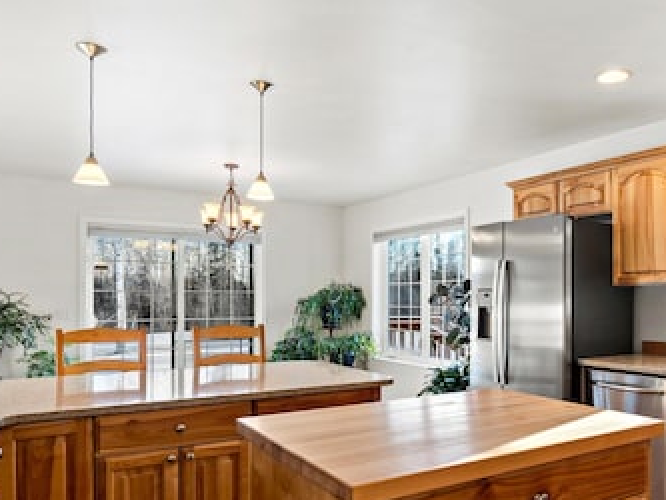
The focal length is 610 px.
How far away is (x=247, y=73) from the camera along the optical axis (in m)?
3.38

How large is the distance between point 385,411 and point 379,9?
1.61 metres

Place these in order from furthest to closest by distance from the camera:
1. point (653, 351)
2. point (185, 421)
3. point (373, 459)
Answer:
1. point (653, 351)
2. point (185, 421)
3. point (373, 459)

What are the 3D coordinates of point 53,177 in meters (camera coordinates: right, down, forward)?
(-2.55, -0.66, 6.43)

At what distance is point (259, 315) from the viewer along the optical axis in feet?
23.9

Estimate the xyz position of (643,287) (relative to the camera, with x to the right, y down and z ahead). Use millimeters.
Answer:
(2043, 236, 3745)

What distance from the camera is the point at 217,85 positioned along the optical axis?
359 cm

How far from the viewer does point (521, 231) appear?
390cm

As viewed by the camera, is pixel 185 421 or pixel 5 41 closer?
pixel 185 421

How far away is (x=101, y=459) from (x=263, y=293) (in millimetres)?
4981

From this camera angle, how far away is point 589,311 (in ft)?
11.7

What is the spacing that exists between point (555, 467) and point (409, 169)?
4268mm

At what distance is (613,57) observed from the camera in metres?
2.83

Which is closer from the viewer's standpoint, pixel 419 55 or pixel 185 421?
pixel 185 421

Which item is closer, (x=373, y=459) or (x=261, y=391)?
(x=373, y=459)

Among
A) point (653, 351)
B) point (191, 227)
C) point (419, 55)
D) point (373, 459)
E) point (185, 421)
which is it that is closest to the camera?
point (373, 459)

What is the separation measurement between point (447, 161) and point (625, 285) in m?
2.07

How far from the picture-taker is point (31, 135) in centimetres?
489

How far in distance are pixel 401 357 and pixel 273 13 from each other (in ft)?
15.2

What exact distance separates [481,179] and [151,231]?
3.50 m

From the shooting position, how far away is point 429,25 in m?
2.67

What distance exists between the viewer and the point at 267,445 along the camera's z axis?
1.63 metres

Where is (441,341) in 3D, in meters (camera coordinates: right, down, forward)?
(1.11, 0.93, 6.09)
